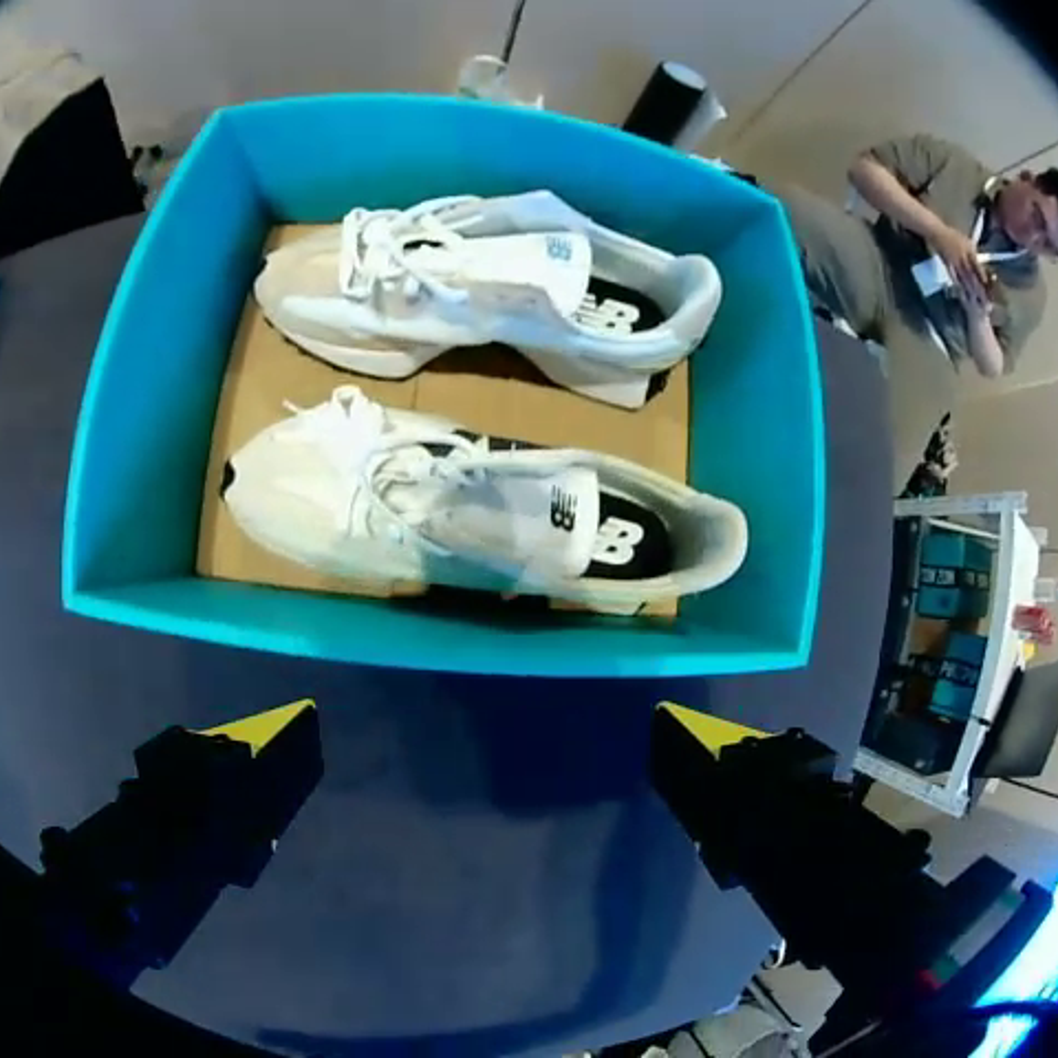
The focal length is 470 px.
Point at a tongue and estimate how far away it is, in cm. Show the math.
Position in the image: (532, 523)
Edge pixels: (428, 522), (598, 522)
Apparent size = 598 - 428 = 170 px
Physical size: about 7.8 cm
Depth = focal length * physical size / apparent size = 470 * 7.8 / 170 = 21.6 cm
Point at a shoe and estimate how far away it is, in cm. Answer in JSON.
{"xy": [380, 292], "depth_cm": 22.1}
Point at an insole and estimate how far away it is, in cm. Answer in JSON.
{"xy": [635, 541], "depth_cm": 27.8}
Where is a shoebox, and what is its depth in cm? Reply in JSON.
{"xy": [748, 380], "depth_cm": 25.8}
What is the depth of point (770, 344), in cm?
23.2
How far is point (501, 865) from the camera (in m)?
0.316
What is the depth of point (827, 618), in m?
0.362
